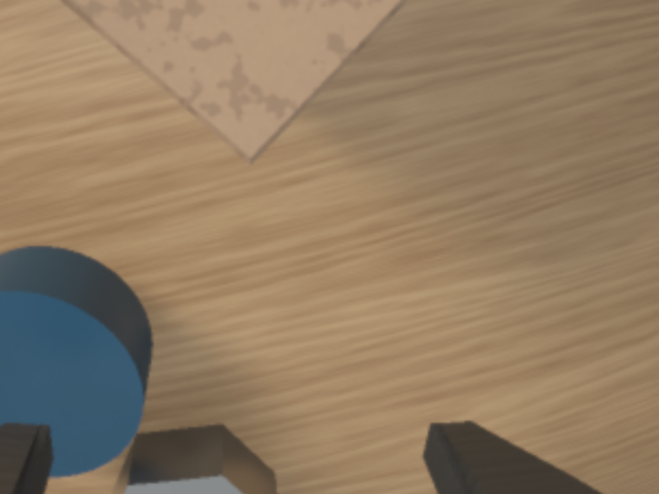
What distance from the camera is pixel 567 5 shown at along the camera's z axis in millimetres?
145

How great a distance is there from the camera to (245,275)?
6.24 inches

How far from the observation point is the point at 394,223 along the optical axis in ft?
0.521

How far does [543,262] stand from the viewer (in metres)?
0.169

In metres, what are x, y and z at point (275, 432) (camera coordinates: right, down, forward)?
(-0.013, 0.048, 0.177)

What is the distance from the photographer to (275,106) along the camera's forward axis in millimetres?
73

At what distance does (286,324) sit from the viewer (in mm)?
165

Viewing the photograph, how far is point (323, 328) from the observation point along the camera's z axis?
167 mm

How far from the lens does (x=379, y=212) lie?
0.157 m
